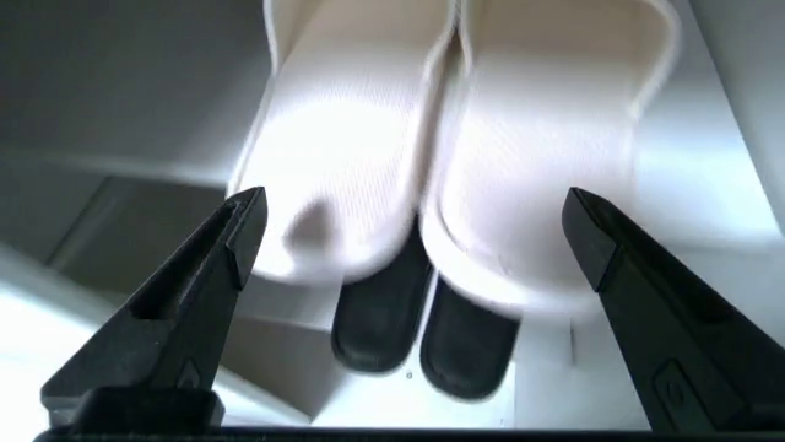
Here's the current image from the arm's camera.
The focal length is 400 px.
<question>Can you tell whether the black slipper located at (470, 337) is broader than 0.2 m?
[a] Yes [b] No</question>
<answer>[b]</answer>
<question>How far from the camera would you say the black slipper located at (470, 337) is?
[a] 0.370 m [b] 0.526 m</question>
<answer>[a]</answer>
